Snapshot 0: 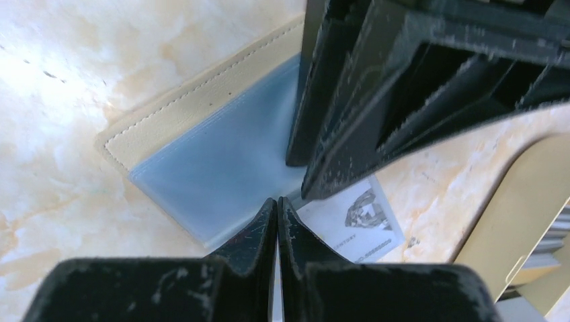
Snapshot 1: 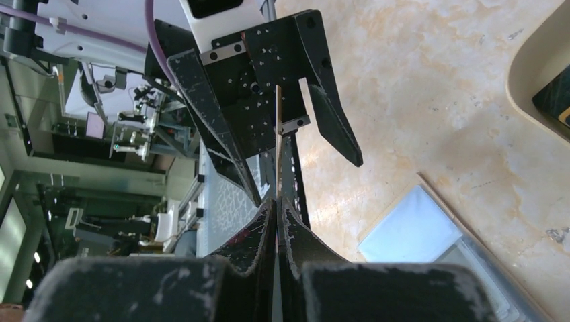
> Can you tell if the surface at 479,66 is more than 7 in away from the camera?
yep
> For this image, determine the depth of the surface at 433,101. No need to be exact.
11 in
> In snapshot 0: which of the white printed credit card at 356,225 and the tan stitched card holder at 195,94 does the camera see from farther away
the white printed credit card
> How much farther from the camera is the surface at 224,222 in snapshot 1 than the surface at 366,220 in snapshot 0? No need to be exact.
22 in
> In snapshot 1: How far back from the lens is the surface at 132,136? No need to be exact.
134 in
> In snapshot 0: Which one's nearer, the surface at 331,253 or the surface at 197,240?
the surface at 331,253
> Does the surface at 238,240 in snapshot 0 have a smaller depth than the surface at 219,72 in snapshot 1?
yep
